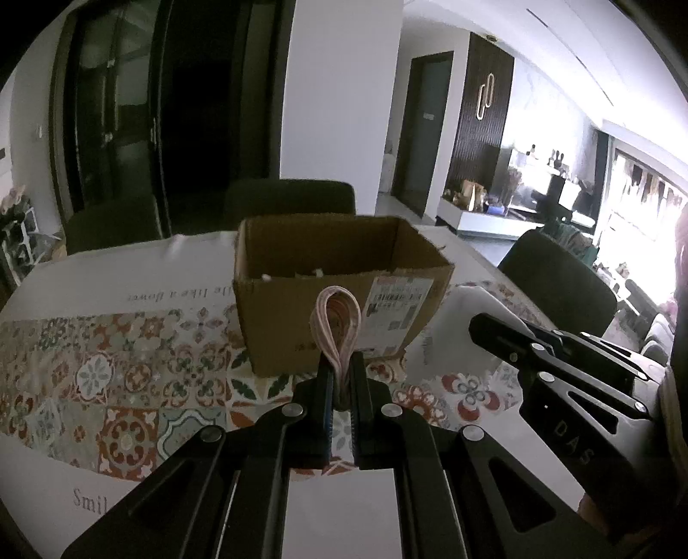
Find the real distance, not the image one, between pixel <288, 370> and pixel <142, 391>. 20.8 centimetres.
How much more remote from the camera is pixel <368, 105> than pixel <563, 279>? 70.1 centimetres.
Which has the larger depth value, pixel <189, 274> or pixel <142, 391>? Pixel <189, 274>.
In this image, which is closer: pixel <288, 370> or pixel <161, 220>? Pixel <288, 370>.
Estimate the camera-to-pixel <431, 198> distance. 271.0 centimetres.
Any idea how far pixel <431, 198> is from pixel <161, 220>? 261.8 centimetres.
